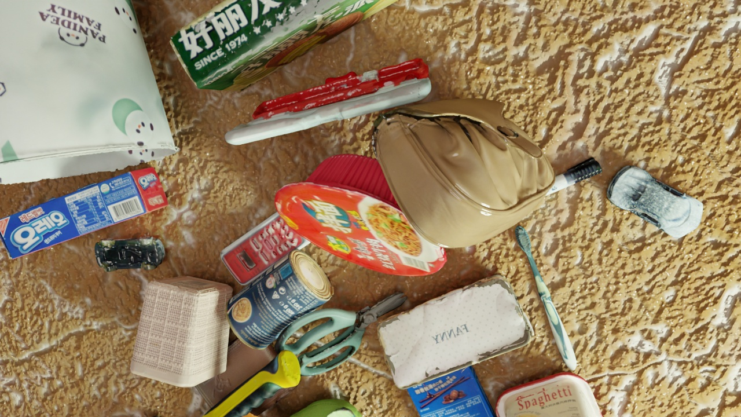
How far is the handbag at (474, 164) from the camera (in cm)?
51.7
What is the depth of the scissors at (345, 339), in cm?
64.3
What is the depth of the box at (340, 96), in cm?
55.0
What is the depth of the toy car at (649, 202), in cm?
58.2
